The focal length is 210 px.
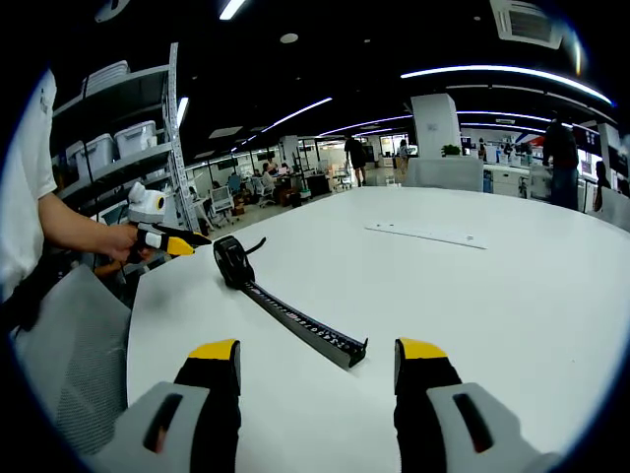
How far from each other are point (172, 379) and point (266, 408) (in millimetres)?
127

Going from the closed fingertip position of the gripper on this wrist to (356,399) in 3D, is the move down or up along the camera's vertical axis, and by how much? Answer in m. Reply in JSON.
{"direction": "down", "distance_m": 0.069}

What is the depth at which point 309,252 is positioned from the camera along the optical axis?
43.4 cm

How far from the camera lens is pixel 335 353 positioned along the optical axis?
178mm

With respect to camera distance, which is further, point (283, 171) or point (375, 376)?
point (283, 171)

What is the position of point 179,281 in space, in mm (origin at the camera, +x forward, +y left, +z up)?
(408, 328, -90)

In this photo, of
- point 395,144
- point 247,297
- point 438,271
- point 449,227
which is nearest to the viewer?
point 438,271

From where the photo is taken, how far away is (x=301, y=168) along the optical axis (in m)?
4.875

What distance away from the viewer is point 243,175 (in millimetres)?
5298

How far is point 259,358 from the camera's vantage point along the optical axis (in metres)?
0.196

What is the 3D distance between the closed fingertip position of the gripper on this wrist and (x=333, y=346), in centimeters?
6.7

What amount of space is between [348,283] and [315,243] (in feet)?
0.607

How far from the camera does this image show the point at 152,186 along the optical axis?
1651 millimetres

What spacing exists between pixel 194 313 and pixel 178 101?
3.417 metres

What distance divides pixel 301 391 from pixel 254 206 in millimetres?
5534

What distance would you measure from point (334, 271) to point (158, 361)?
31.0cm

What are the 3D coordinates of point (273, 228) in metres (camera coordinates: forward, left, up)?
(0.662, 0.147, 0.049)

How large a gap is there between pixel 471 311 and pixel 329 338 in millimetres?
171

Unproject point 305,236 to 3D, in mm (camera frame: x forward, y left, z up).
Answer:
(536, 34, 19)

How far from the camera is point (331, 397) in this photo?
143 mm

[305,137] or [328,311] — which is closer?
[328,311]

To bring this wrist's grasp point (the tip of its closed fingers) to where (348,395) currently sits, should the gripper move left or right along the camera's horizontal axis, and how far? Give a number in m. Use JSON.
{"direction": "right", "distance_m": 0.022}

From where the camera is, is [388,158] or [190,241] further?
[388,158]

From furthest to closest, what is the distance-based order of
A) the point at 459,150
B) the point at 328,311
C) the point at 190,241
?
1. the point at 459,150
2. the point at 190,241
3. the point at 328,311

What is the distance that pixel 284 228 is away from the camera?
2.092 ft

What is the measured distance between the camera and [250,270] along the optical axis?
1.131ft

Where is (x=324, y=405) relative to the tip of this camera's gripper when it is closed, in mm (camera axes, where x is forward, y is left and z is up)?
(11, -1, -74)
